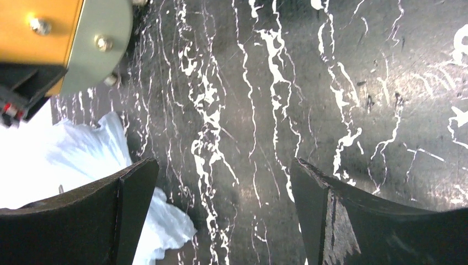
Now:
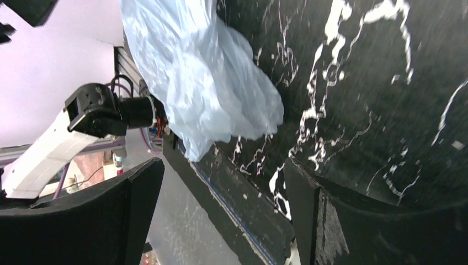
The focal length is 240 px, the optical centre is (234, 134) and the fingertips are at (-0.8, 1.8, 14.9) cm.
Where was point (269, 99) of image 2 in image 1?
[181, 220]
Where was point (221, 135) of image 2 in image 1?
[156, 251]
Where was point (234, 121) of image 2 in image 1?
[162, 239]
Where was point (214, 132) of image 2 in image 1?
[152, 251]
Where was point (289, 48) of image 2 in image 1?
[186, 186]
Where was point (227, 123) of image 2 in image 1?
[157, 243]
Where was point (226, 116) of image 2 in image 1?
[155, 239]
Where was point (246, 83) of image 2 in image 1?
[164, 216]
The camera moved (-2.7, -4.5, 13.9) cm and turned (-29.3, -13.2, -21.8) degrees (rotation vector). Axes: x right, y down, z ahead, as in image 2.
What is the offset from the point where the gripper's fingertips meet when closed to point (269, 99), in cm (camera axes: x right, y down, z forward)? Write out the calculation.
In image 1: (181, 220)
Lens distortion: small
Without the rotation = (181, 220) rotated by (29.3, 13.2, 21.8) degrees = (234, 81)
Parallax in x = 234 - 269 = -35 px
Pixels from centre = 234 - 234 = 0 px
Depth = (focal length · move right - pixels from centre · move ahead) / parallax = (240 · (-2.7) - 0 · 13.9) / (-35) = (-648 - 0) / (-35) = -648 / (-35) = 18.5 cm
Right of the camera = (x - centre x) · depth / focal length = (269 - 234) · 18.5 / 240 = 2.7 cm
Down from the camera = (y - centre y) · depth / focal length = (99 - 134) · 18.5 / 240 = -2.7 cm
From the fingertips = (right, down, depth) - fingertips = (2.7, -2.7, 18.5) - (-0.8, 1.8, 14.9) = (3.5, -4.5, 3.6) cm
Between the fingers? no
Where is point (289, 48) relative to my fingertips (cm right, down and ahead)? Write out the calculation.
In image 1: (186, 186)
Lens distortion: small
Without the rotation = (186, 186) rotated by (29.3, 13.2, 21.8) degrees = (249, 51)
Parallax in x = 249 - 289 = -40 px
Pixels from centre = 249 - 234 = 15 px
Depth = (focal length · move right - pixels from centre · move ahead) / parallax = (240 · (-2.7) - 15 · 13.9) / (-40) = (-648 - 208.5) / (-40) = -856.5 / (-40) = 21.4 cm
Right of the camera = (x - centre x) · depth / focal length = (289 - 234) · 21.4 / 240 = 4.9 cm
Down from the camera = (y - centre y) · depth / focal length = (48 - 134) · 21.4 / 240 = -7.7 cm
From the fingertips = (right, down, depth) - fingertips = (4.9, -7.7, 21.4) - (-0.8, 1.8, 14.9) = (5.7, -9.5, 6.5) cm
Between the fingers? no
